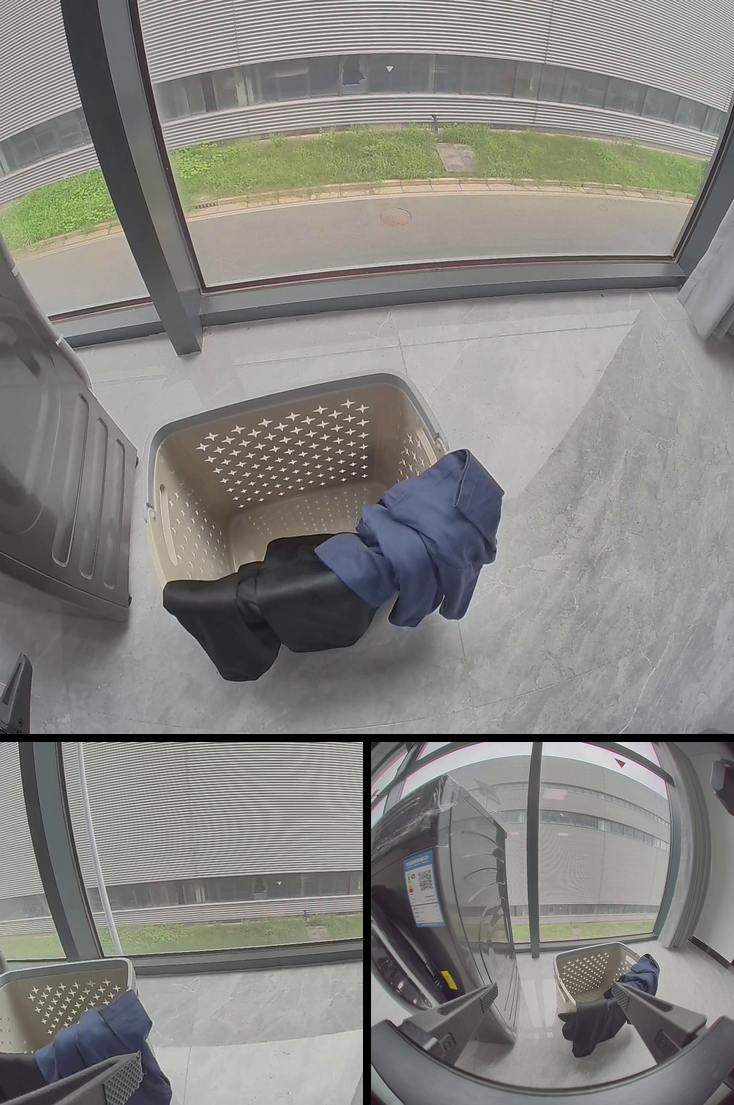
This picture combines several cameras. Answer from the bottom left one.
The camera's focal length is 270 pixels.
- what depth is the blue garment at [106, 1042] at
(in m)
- 0.417 metres
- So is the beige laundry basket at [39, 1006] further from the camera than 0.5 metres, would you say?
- yep
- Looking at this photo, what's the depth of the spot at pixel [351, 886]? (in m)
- 0.975 metres
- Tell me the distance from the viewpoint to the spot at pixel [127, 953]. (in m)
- 1.270 metres
